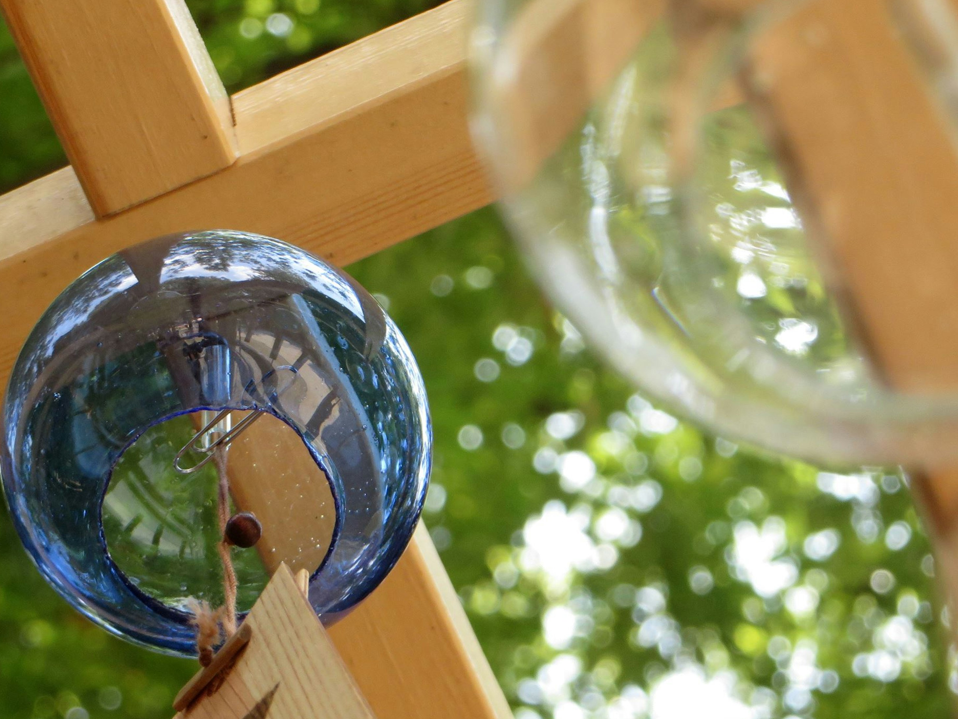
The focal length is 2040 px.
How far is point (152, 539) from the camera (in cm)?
37.8
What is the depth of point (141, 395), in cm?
36.8
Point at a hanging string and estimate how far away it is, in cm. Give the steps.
Position in the image: (230, 579)
Opposite edges: (205, 667), (227, 448)
Apparent size = sqrt((227 - 205)^2 + (667 - 448)^2) = 220 px
Real size: about 4.0 cm
Depth = focal length * real size / apparent size = 2040 * 4.0 / 220 = 37.1 cm
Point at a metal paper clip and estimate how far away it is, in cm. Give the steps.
Position in the image: (216, 441)
Opposite edges: (173, 467), (261, 409)
Apparent size = sqrt((261 - 173)^2 + (467 - 409)^2) = 105 px
Real size: about 2.0 cm
Depth = focal length * real size / apparent size = 2040 * 2.0 / 105 = 38.9 cm
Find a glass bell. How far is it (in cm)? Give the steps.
Position in the image: (214, 435)
Opposite edges: (2, 480), (421, 390)
Apparent size = sqrt((421 - 2)^2 + (480 - 390)^2) = 429 px
Real size: about 7.9 cm
Depth = focal length * real size / apparent size = 2040 * 7.9 / 429 = 37.6 cm
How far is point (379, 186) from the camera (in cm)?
47.8
